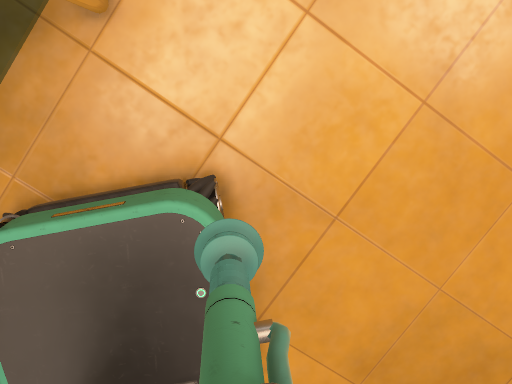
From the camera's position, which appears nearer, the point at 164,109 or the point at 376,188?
the point at 164,109

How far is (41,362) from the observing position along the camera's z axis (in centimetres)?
94.1

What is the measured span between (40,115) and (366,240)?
0.817 m

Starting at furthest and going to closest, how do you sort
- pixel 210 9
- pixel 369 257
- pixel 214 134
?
pixel 369 257, pixel 214 134, pixel 210 9

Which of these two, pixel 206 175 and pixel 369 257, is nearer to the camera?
pixel 206 175

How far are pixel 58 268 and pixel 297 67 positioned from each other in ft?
2.135

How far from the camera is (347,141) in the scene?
113.6 cm

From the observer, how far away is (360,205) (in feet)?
3.861

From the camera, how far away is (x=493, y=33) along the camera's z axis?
3.587ft

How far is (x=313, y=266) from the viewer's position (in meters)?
1.210

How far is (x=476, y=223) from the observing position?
1.205m

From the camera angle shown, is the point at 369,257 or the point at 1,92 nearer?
the point at 1,92

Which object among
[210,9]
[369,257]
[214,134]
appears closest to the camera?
[210,9]

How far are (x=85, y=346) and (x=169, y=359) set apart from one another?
16.3 cm

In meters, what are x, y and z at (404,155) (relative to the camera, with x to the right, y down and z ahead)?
(0.353, -0.087, 1.152)

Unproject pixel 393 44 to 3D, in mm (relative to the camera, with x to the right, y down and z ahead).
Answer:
(308, -331, 1087)

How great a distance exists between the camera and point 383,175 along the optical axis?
1161mm

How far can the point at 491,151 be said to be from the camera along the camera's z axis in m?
1.161

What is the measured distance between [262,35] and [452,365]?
0.988 m

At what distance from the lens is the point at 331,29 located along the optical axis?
1.072m

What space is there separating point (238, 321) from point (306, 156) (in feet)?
3.300

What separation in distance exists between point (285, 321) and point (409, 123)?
1.896 feet

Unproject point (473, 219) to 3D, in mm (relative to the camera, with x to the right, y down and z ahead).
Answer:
(539, 68, 1202)
